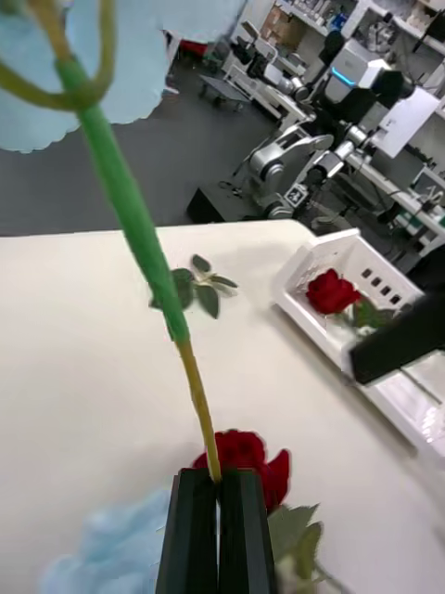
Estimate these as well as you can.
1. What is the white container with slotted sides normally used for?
It is normally used for holding and organising small items.
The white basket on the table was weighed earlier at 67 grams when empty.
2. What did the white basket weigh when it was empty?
The white basket weighed 67 grams when empty.
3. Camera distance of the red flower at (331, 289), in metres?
Approximately 0.614 metres
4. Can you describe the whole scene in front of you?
Black gripper fingers are holding a thin stem with green wrapping above a white table. Red flowers, green leaves and some pale blue material are around it, with one of the flowers in a white basket. Behind the table is a workspace with robotic equipment and cluttered shelves on a dark floor.
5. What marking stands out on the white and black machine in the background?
A glowing blue strip
